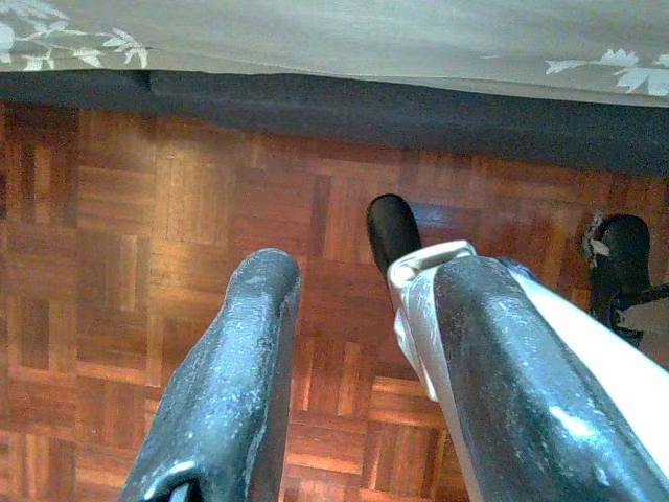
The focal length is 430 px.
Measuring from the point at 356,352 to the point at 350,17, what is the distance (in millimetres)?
532

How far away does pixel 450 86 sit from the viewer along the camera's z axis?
345 millimetres

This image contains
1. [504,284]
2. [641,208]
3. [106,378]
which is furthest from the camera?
[106,378]

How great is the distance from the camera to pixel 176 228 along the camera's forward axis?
0.68 metres

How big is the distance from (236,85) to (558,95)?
0.882 ft

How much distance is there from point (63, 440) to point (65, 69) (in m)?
0.68

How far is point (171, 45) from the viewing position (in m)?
0.33

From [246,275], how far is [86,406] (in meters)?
0.83

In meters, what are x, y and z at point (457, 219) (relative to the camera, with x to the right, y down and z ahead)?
(0.178, -0.044, 0.643)

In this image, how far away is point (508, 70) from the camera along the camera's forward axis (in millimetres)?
299

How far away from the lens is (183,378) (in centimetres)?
6.2

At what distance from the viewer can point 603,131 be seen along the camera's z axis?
35.6 cm

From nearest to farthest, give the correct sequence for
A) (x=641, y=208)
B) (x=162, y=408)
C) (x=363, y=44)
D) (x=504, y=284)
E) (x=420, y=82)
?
(x=162, y=408)
(x=504, y=284)
(x=363, y=44)
(x=420, y=82)
(x=641, y=208)

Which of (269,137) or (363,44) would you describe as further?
(269,137)

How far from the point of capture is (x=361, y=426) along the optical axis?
2.311 feet

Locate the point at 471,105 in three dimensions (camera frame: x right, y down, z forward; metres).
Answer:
(0.112, -0.121, 0.359)

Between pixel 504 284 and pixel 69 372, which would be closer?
pixel 504 284

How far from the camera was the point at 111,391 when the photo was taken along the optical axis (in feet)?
2.40

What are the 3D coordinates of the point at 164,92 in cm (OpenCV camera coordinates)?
(-16.3, -14.5, 39.4)

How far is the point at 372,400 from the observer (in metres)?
0.69

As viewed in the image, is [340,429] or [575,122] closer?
[575,122]

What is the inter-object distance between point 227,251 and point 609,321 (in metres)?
0.57

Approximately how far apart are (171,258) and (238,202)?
14.7 centimetres
